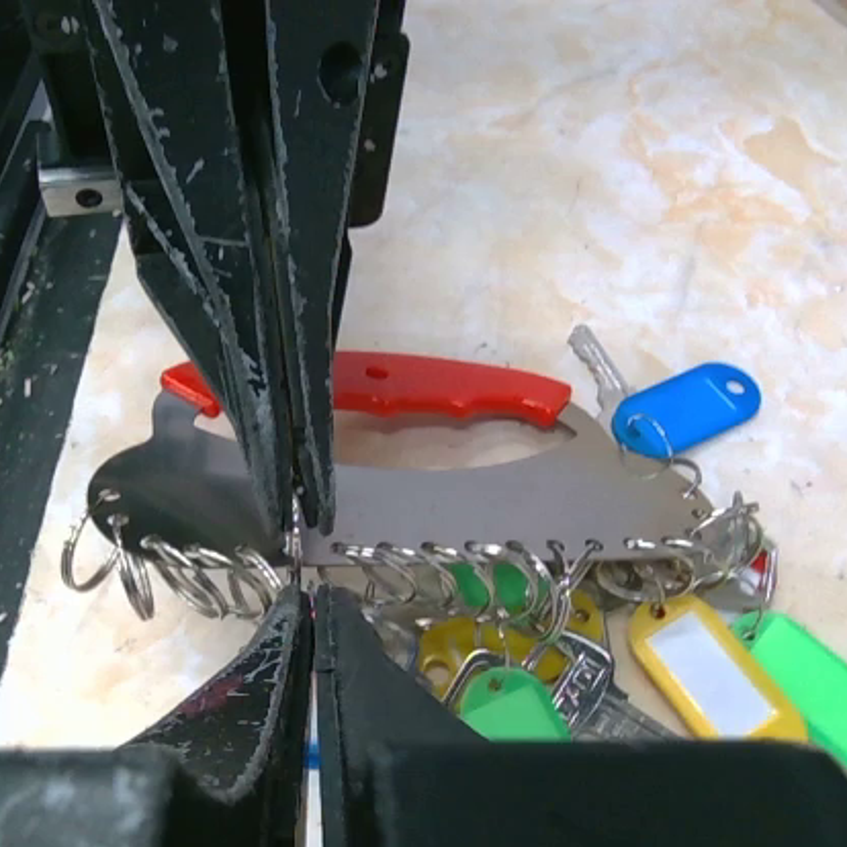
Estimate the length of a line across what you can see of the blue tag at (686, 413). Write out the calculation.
True size ≈ 2.1 cm
Opposite edges: (671, 379), (700, 443)
Size in the image = √((700 - 671)² + (443 - 379)²) = 70 px
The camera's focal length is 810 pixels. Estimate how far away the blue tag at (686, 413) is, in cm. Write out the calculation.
Distance = focal length × true size / size in the image = 810 × 2.1 / 70 = 24.3 cm
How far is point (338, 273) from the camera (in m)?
0.148
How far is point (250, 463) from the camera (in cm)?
15.3
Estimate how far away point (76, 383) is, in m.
0.272
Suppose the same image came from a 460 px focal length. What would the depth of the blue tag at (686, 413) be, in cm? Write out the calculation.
Distance = focal length × true size / size in the image = 460 × 2.1 / 70 = 13.8 cm
